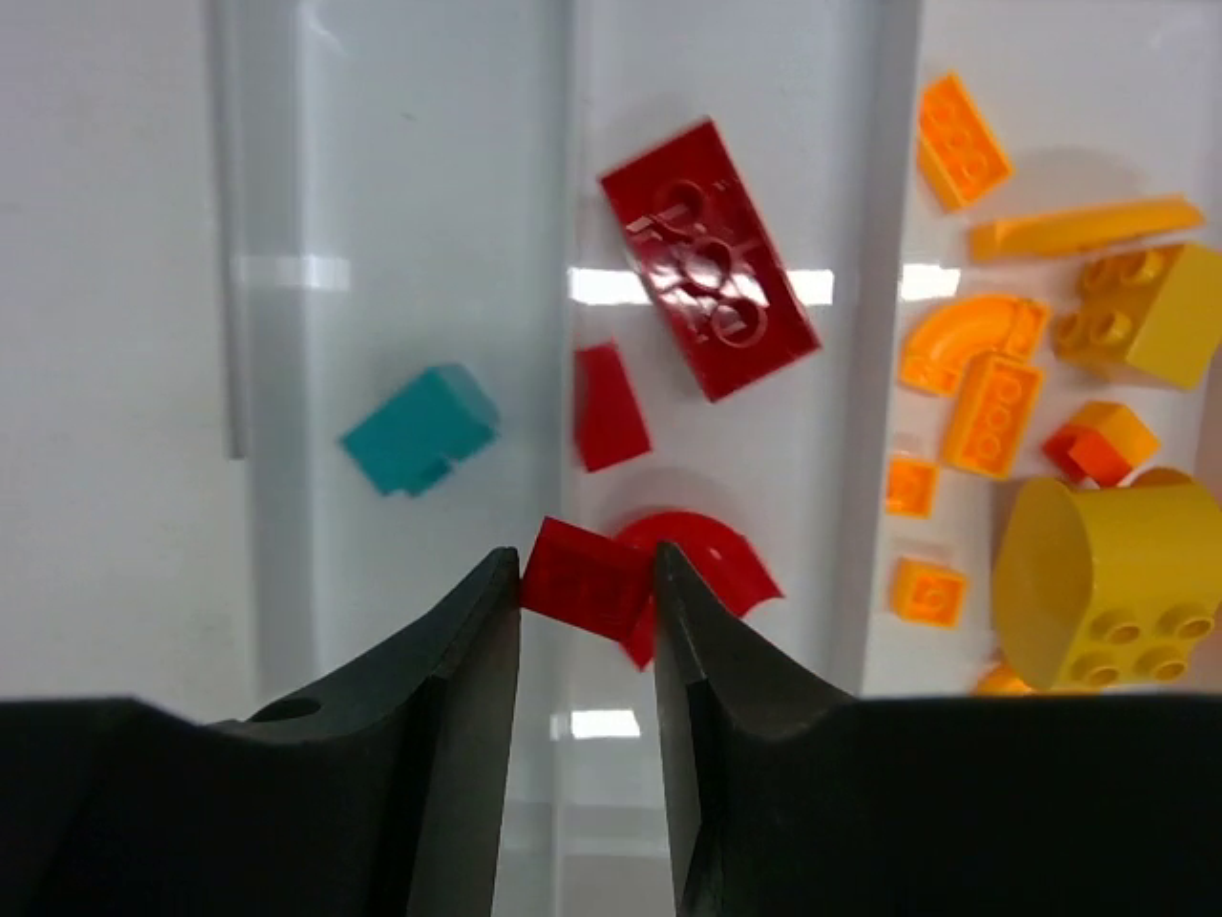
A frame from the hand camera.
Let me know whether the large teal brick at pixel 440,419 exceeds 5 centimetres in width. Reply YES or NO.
NO

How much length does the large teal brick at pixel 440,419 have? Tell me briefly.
Probably 3.8 centimetres.

